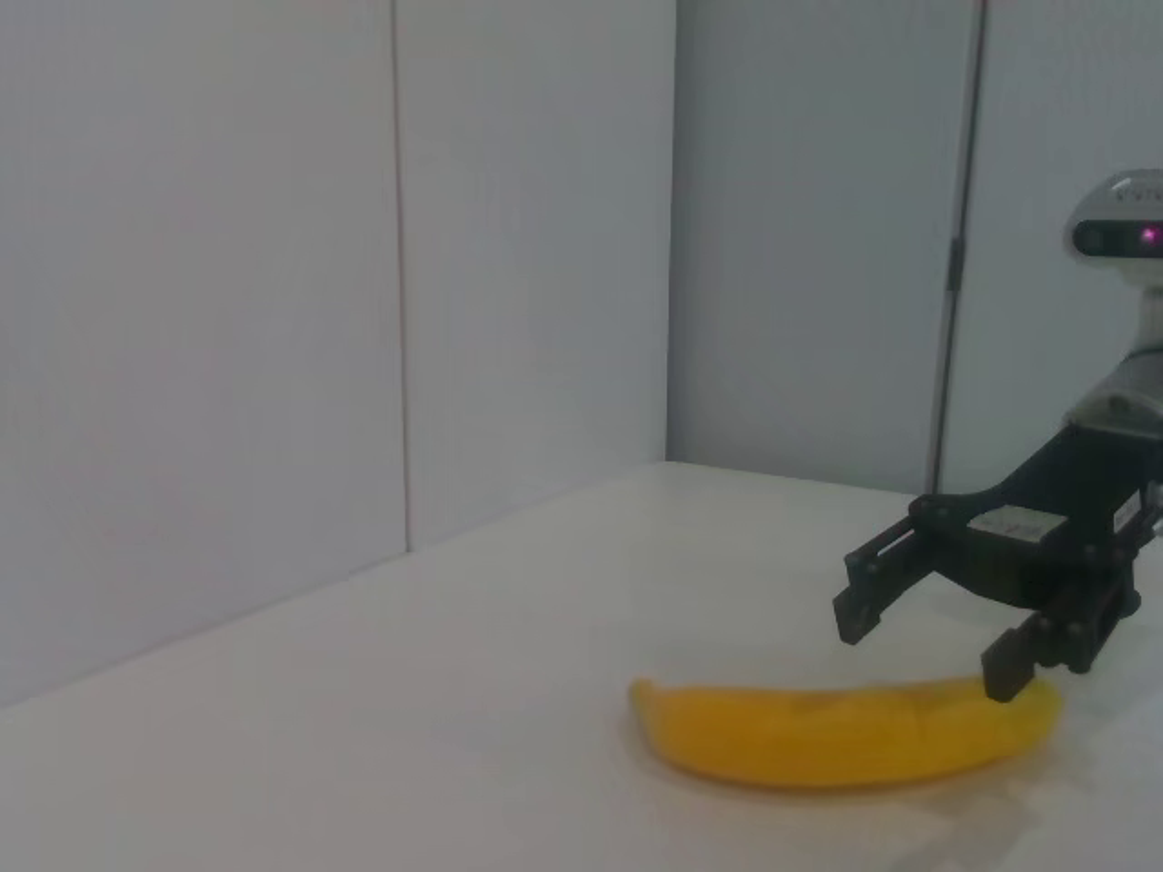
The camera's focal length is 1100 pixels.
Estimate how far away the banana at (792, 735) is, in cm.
46.9
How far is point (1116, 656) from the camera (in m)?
0.570
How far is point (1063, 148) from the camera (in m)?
0.836
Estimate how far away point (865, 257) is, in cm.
92.1
